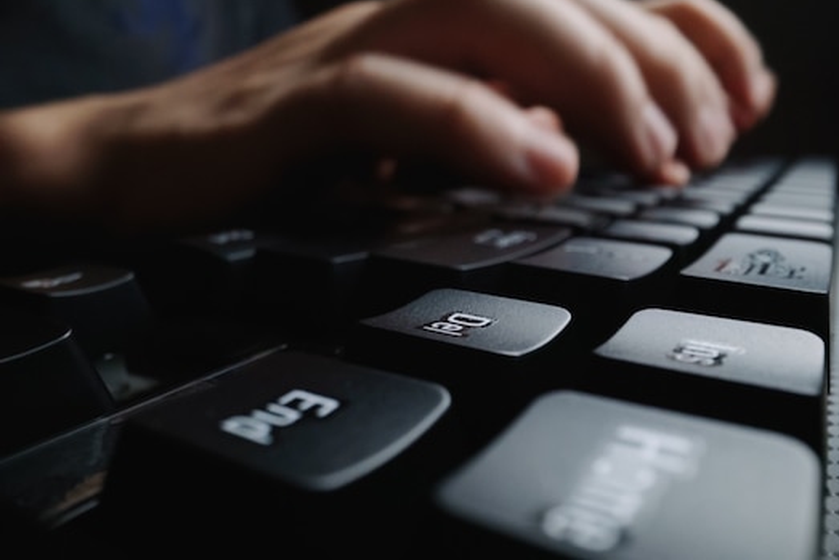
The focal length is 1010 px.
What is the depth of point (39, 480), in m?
0.047
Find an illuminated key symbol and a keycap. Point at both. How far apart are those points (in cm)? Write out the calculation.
Illuminated key symbol: at (278, 416), depth ≈ 4.5 cm
Keycap: at (275, 454), depth ≈ 4.2 cm
Offset in the image plane ≈ 0.1 cm
Depth offset = 4.5 - 4.2 = 0.3 cm
Distance = sqrt(offset in the image plane^2 + depth offset^2) = sqrt(0.1^2 + 0.3^2) = 0.3 cm
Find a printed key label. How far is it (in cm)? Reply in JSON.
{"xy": [621, 486], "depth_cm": 4.0}
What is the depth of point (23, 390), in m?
0.049
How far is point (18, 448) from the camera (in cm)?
4.8
